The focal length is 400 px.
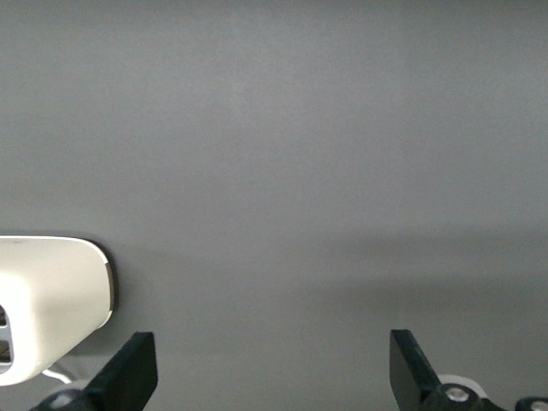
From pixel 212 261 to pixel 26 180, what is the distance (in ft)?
0.93

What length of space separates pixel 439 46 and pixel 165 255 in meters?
0.45

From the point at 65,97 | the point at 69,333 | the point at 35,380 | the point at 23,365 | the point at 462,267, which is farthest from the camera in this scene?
the point at 35,380

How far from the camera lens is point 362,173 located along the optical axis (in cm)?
51.4

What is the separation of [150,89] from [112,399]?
1.563 ft

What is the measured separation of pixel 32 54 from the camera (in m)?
0.55

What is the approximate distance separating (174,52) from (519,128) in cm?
44.8

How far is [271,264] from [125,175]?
0.23 m

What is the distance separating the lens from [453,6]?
470mm

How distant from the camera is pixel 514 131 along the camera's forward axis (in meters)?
0.48

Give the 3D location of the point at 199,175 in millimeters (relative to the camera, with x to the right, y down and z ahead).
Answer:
(-99, -40, 543)

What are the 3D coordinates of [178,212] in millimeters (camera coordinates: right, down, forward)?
(-129, 10, 555)

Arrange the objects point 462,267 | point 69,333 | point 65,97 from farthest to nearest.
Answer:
point 65,97 → point 462,267 → point 69,333

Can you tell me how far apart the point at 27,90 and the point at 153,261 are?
284 millimetres

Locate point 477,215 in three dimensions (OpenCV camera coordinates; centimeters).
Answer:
(26.3, 1.3, 50.3)

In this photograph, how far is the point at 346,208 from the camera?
52.4 centimetres

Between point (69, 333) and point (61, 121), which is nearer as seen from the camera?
point (69, 333)

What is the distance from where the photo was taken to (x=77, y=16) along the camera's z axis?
0.53m

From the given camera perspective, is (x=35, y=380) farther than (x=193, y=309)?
Yes

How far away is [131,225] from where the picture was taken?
56.7 centimetres

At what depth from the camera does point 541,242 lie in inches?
19.59

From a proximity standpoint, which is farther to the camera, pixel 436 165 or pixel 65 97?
pixel 65 97

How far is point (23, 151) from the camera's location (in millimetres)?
571
